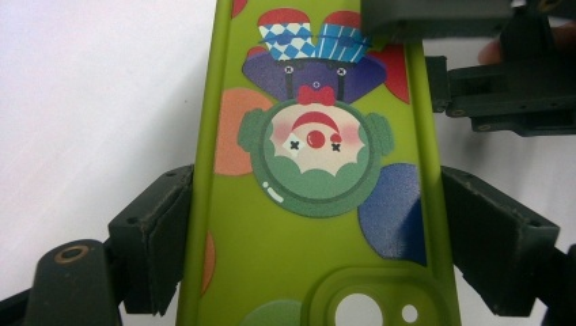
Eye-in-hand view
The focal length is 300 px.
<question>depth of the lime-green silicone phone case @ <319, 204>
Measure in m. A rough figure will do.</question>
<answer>0.08 metres.</answer>
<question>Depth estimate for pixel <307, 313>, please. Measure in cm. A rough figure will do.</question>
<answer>7 centimetres.</answer>
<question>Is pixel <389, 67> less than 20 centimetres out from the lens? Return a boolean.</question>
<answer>True</answer>
